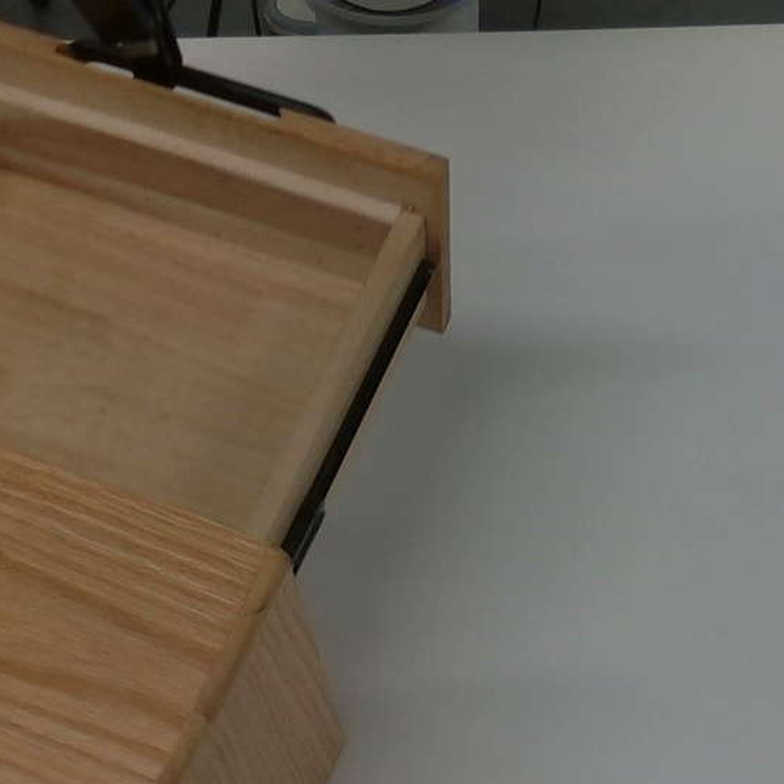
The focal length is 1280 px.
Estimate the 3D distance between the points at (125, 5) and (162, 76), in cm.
7.7
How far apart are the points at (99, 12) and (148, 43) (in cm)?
5.1
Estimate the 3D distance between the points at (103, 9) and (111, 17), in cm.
0.5
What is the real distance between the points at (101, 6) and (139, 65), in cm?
6.5
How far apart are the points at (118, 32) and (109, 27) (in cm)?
0.5
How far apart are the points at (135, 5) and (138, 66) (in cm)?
5.6
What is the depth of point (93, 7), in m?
0.632
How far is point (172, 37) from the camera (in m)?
0.716
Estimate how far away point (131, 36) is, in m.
0.663
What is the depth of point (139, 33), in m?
0.659
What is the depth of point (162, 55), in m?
0.699
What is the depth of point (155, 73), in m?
0.700
